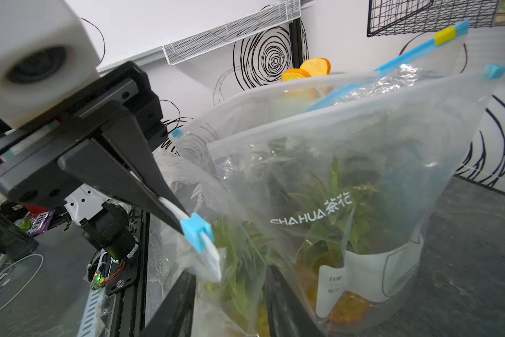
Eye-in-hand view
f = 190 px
Prompt: Should a gripper that must stay clear of the pineapple at pixel (329, 198) avoid moving right from the yellow slider at pixel (444, 34), as seen by the camera?
Response: No

Prompt: Seen from the wrist camera, if a straight sideways move brings the gripper against the yellow slider at pixel (444, 34), which side of the yellow slider at pixel (444, 34), right or left, stays untouched?
Response: Right

Prompt: Shifting the gripper to the camera's left: is that moving closer to the pineapple at pixel (329, 198)?
Response: No

Prompt: If a level laser beam moves upward across the image from its bottom, which of the pineapple at pixel (329, 198) or the yellow slider at pixel (444, 34) does it cross first?
Response: The pineapple

